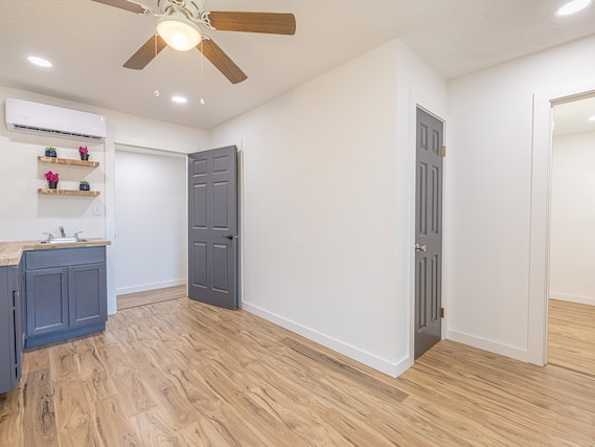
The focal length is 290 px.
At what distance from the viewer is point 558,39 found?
7.20 feet

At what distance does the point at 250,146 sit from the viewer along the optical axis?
3.72 meters

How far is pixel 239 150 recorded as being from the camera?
388 centimetres

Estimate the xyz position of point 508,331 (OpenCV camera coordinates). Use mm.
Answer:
(1854, 944, 2536)

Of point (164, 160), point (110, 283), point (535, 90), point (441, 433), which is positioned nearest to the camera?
point (441, 433)

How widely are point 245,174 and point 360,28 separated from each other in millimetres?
2208

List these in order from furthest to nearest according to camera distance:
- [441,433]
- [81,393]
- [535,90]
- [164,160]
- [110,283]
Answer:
[164,160]
[110,283]
[535,90]
[81,393]
[441,433]

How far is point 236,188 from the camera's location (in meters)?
3.86

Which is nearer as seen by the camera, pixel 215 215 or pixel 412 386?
pixel 412 386

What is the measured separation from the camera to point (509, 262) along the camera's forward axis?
8.32 ft

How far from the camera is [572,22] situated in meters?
2.00

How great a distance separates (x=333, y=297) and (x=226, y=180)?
6.99 ft

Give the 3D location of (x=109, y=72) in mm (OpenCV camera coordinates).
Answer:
(-1776, -1422, 2711)

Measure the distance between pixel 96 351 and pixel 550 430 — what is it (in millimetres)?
3466

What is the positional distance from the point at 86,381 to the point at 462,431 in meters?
2.59

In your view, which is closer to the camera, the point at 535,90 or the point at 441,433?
the point at 441,433

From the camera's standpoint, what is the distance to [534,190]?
2395mm

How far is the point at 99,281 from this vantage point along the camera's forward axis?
3077 millimetres

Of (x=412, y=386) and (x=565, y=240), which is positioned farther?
(x=565, y=240)

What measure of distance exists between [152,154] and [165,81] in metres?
2.16

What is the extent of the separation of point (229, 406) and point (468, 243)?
2486 mm

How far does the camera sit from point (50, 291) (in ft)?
9.16

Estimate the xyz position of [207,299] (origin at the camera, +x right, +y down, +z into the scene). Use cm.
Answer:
(-128, 108, 408)
